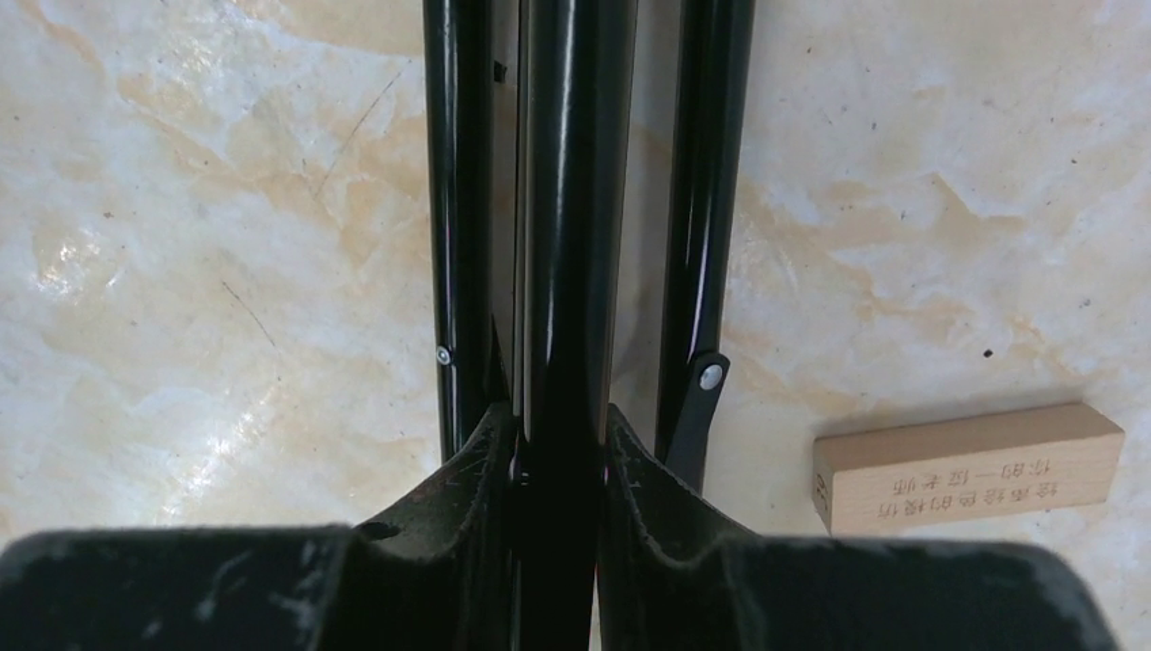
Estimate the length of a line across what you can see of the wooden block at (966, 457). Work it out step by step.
Real span ≈ 2.8 cm
Edge pixels: (961, 419), (975, 517)
Apparent span = √((975 − 961)² + (517 − 419)²) = 99 px
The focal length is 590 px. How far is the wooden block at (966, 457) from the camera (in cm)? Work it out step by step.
Distance = focal length × real span / apparent span = 590 × 2.8 / 99 = 16.7 cm
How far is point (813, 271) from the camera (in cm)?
14.5
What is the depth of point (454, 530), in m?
0.07
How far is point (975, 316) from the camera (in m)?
0.15
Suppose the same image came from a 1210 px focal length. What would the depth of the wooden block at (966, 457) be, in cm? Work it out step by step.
Distance = focal length × real span / apparent span = 1210 × 2.8 / 99 = 34.2 cm
